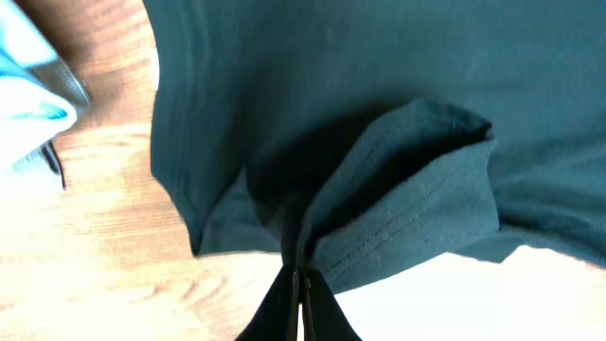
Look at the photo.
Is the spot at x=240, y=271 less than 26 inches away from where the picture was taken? yes
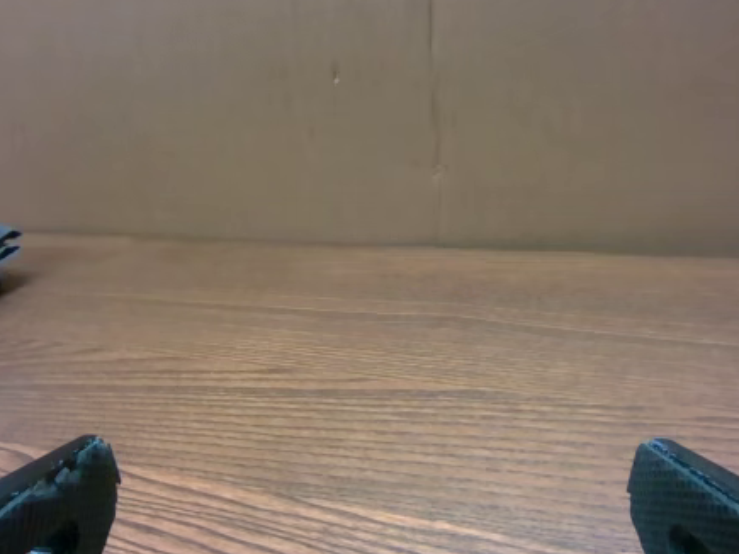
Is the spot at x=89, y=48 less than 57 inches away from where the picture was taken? yes
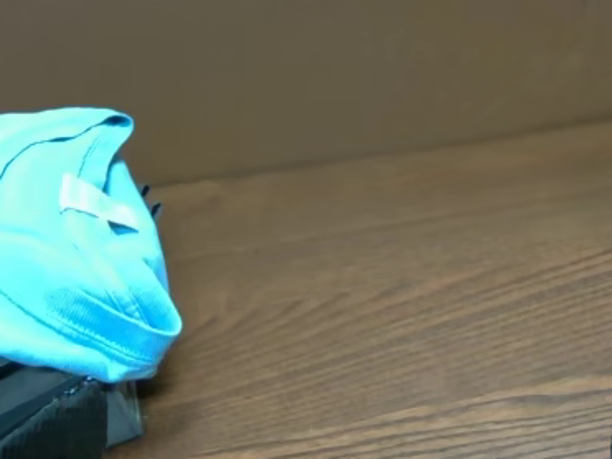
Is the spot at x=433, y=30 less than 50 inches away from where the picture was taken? yes
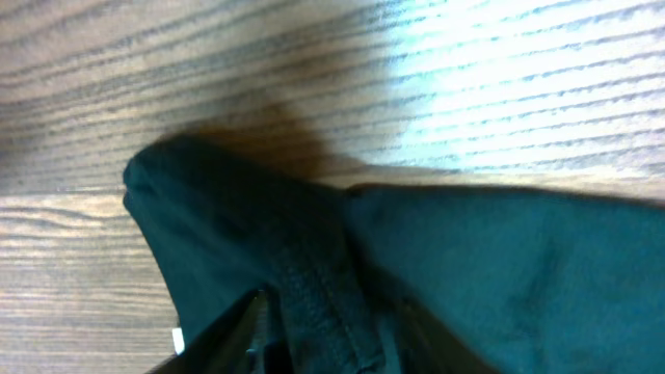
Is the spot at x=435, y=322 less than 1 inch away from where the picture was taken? no
